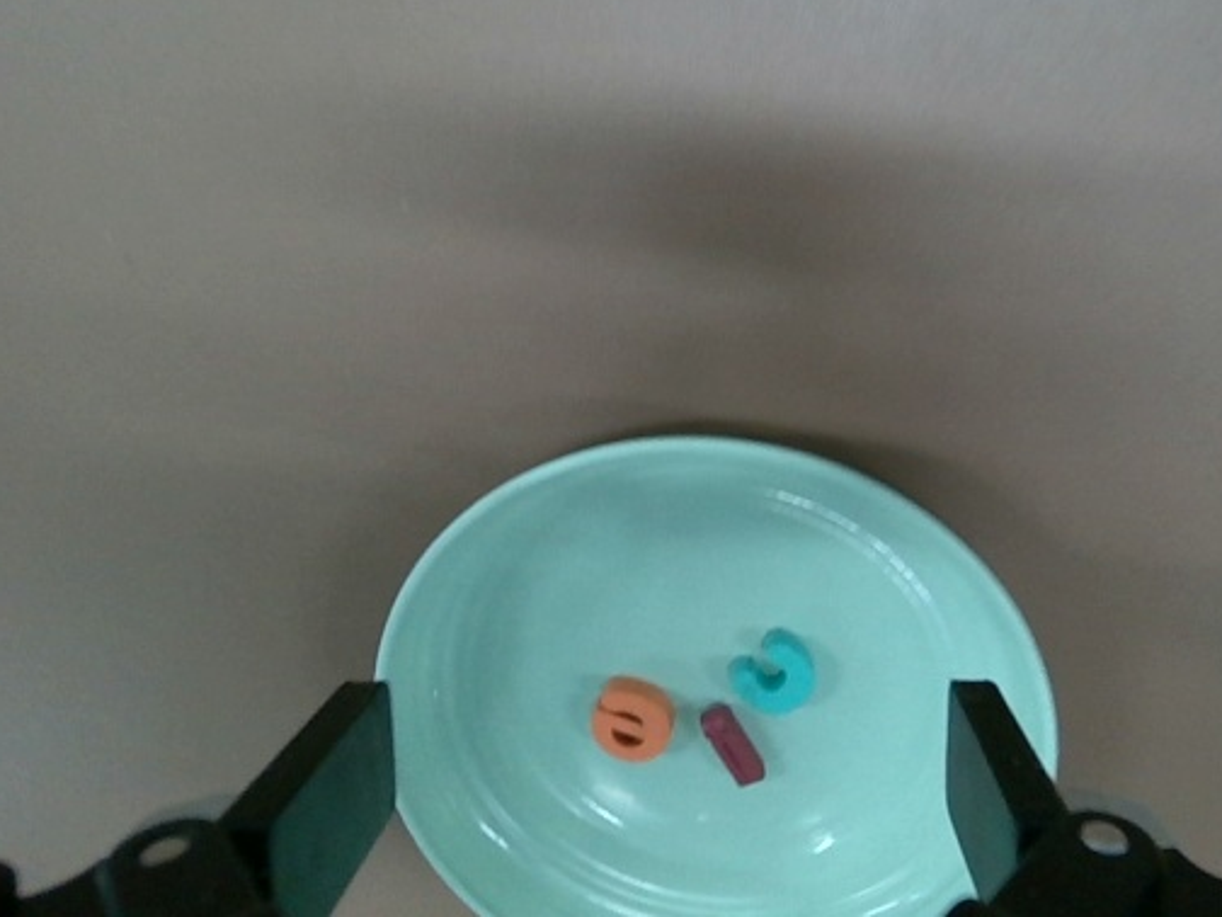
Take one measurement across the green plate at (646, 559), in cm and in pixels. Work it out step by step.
Physical size ≈ 18.7 cm
Edge pixels: (379, 676), (1046, 676)
Apparent size = 1046 − 379 = 667 px
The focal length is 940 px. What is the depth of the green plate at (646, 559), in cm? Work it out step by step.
Depth = focal length × physical size / apparent size = 940 × 18.7 / 667 = 26.4 cm
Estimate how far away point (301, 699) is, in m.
0.307
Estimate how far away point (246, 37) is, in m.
0.246
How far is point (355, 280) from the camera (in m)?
0.263
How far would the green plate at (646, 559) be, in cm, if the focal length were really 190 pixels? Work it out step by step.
Depth = focal length × physical size / apparent size = 190 × 18.7 / 667 = 5.3 cm
